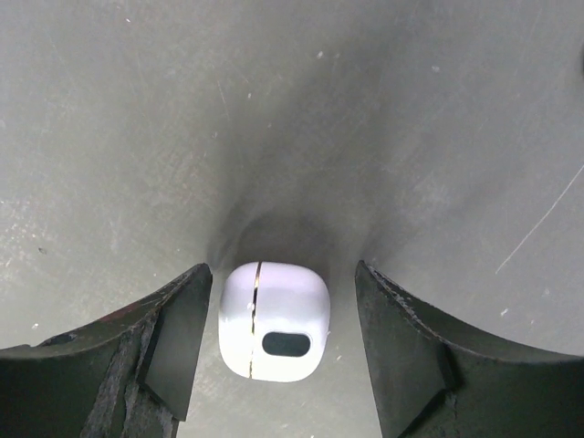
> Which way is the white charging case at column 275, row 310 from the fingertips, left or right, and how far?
3 mm to the left.
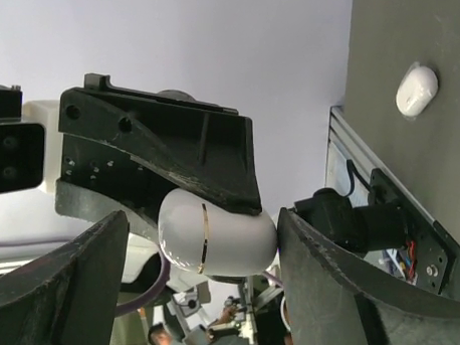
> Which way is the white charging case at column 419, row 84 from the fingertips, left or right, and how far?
233 mm to the right.
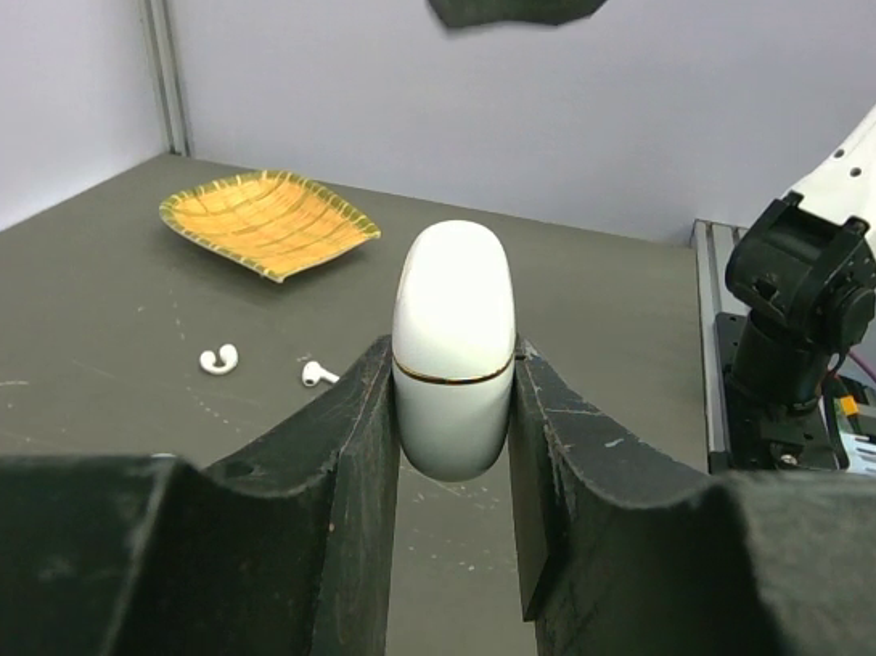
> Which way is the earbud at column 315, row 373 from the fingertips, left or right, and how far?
105 mm to the left.
